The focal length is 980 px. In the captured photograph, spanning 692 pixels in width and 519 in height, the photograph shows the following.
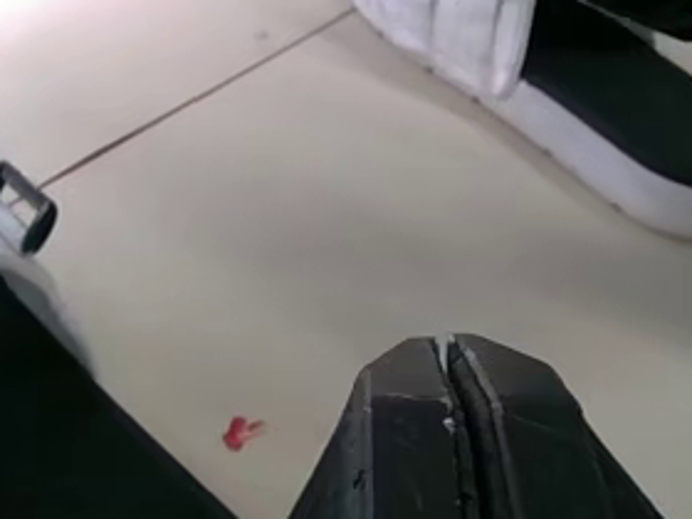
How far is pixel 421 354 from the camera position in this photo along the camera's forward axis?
8.8 cm

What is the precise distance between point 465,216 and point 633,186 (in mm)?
69

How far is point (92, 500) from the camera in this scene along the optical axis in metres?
0.227

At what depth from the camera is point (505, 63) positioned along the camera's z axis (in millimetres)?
395

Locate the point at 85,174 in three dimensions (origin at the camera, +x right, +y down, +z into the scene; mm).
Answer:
(-94, -31, 355)

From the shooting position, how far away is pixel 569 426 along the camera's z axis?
72 mm

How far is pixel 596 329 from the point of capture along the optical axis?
322 mm

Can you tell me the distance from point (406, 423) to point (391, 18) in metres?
0.384

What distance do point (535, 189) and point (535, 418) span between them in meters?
0.317

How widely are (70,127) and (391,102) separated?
133mm

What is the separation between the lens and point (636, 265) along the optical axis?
35.3 centimetres

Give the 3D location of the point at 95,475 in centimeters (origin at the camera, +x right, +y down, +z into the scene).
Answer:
(-6.0, 5.2, 23.3)

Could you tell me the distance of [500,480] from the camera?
6.8 centimetres

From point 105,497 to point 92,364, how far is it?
0.047 meters

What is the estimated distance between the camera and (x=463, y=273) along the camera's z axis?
0.334 m

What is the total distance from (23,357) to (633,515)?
8.56 inches

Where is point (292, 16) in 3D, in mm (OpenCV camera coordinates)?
(-25, -118, 479)

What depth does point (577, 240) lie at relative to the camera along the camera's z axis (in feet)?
1.177
